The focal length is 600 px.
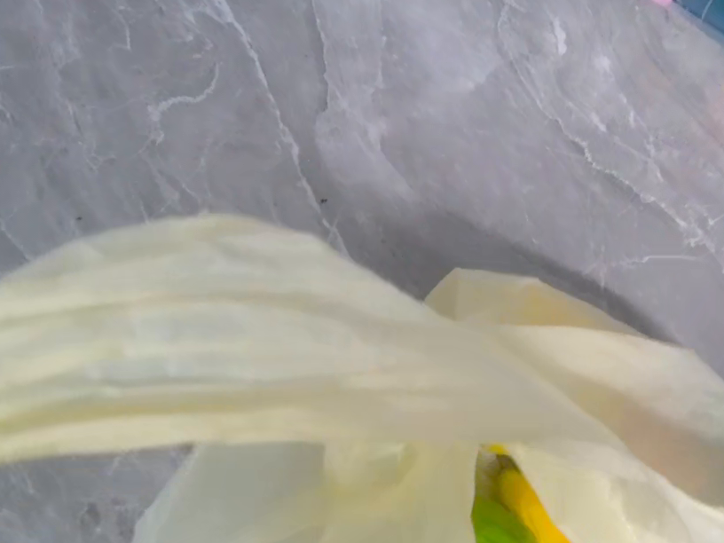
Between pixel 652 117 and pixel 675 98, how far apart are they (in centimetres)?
2.8

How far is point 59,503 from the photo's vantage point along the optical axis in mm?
233

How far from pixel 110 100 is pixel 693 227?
0.310 m

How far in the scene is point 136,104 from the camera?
30.5 cm

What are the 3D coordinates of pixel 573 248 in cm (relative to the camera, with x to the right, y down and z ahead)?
(11.5, -1.1, 31.2)

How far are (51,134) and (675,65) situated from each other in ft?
1.171

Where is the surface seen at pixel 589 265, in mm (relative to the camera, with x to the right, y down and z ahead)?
(124, -3, 309)

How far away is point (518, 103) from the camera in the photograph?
13.59 inches

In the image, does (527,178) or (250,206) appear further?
(527,178)

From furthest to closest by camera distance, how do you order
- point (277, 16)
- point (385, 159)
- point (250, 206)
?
point (277, 16), point (385, 159), point (250, 206)

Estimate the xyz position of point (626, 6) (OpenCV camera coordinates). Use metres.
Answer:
(0.178, -0.164, 0.394)

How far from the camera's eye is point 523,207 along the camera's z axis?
1.042 feet

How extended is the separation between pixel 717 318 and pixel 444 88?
0.197m

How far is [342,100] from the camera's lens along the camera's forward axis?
32.5 cm

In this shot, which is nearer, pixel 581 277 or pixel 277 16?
pixel 581 277

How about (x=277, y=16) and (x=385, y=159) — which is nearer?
(x=385, y=159)

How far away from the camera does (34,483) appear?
0.770ft

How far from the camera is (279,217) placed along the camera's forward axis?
0.293m

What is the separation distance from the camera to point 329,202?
30.0 centimetres

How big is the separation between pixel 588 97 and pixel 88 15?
0.859ft

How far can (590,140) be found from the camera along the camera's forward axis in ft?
1.130

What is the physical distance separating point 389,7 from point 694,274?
0.223m

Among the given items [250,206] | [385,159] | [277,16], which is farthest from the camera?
[277,16]
